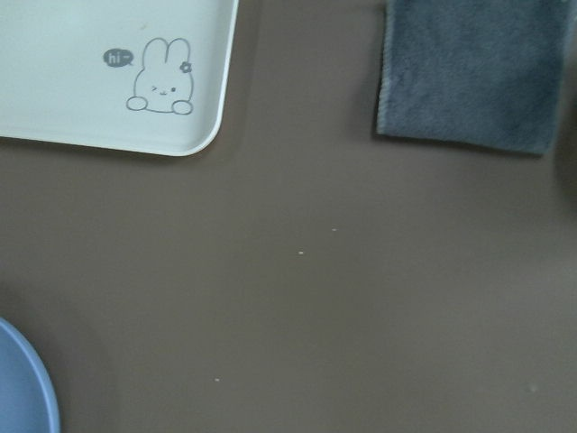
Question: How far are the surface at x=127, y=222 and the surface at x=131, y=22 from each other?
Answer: 0.172 m.

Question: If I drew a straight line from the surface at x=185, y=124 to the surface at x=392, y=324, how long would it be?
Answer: 0.229 m.

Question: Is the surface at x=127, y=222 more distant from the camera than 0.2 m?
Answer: Yep.

